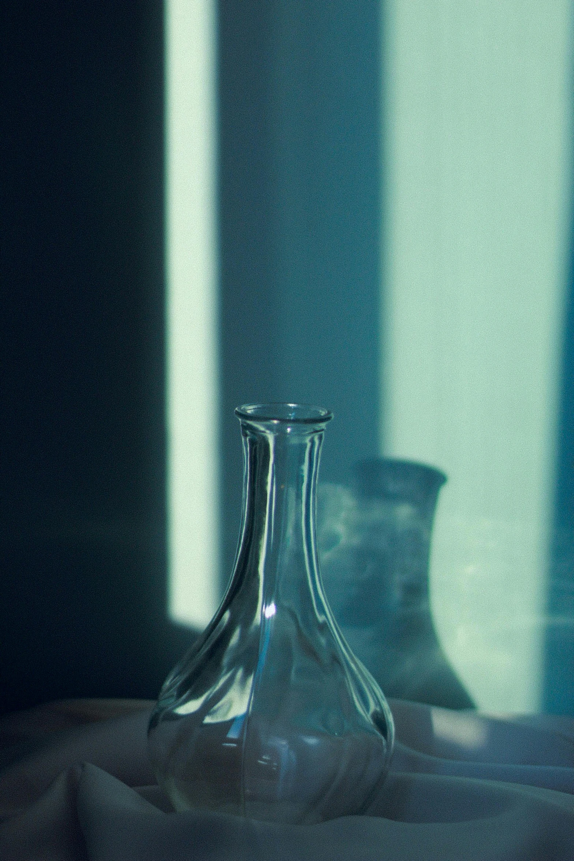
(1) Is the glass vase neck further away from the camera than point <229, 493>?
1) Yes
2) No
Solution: 2
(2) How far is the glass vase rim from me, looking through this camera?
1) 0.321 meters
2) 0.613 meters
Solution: 2
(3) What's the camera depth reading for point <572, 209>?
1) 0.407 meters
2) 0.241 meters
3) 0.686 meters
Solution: 3
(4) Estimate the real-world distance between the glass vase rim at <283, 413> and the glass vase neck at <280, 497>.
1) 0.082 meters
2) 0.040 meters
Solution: 2
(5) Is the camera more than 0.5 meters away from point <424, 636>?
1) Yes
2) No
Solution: 1
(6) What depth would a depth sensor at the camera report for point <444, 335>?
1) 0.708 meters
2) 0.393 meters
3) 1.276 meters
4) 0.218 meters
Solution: 1
